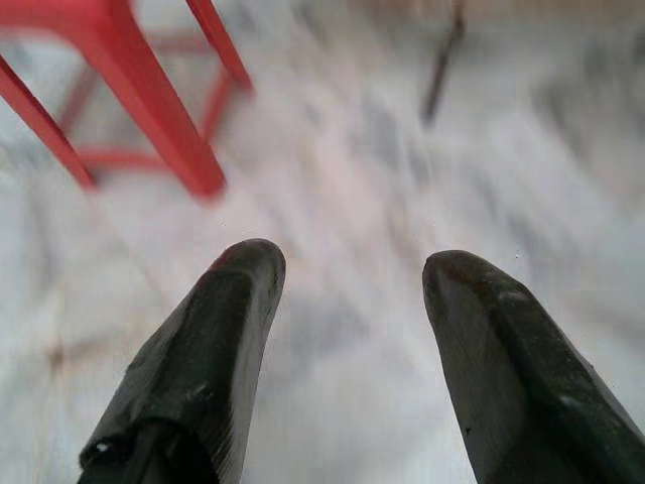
Looking through the camera, the surface at (x=524, y=53) is about 96.2 centimeters away.
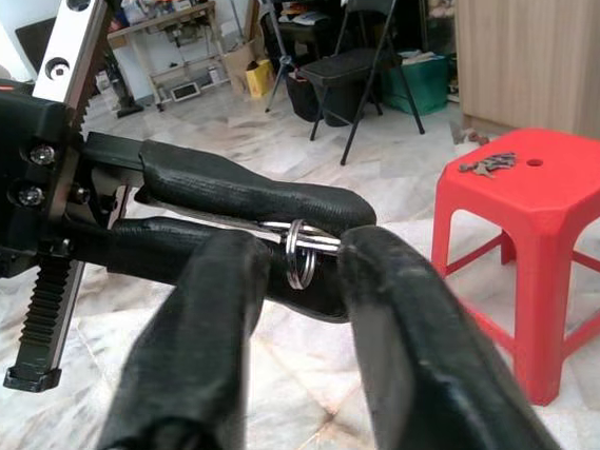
Looking through the camera, the surface at (x=575, y=436) is about 82.8 centimeters away.
